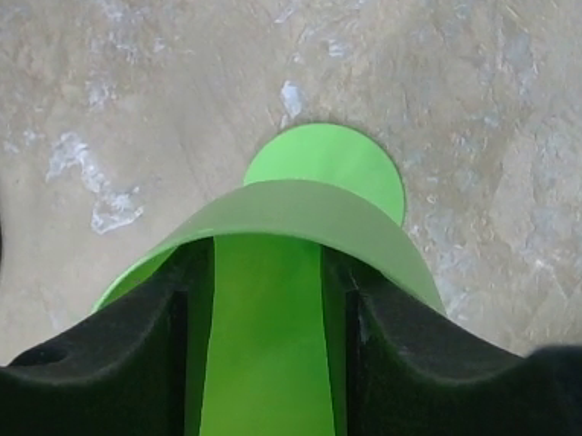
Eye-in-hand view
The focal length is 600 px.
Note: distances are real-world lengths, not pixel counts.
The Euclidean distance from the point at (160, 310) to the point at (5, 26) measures 26.5 centimeters.
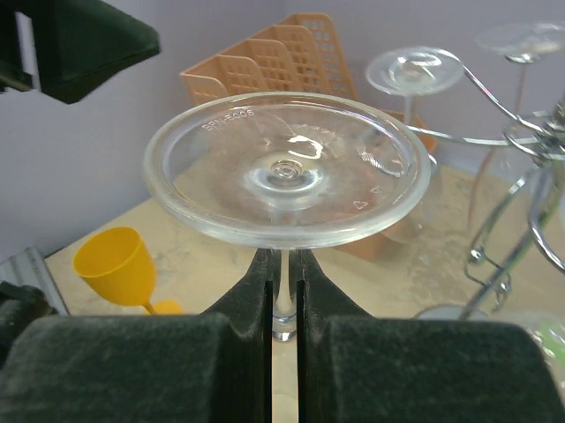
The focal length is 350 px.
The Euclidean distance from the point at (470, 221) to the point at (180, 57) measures 65.3 centimeters.
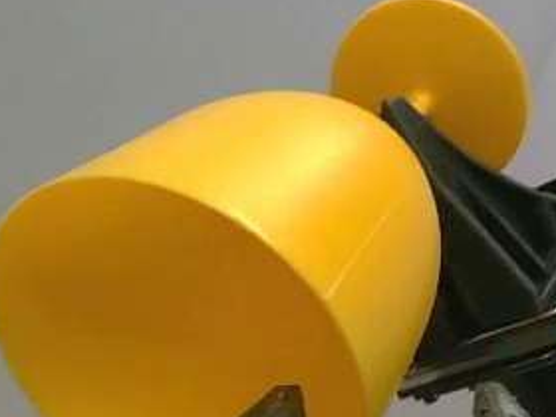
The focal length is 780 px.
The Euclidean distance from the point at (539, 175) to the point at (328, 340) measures 89.3 centimeters.
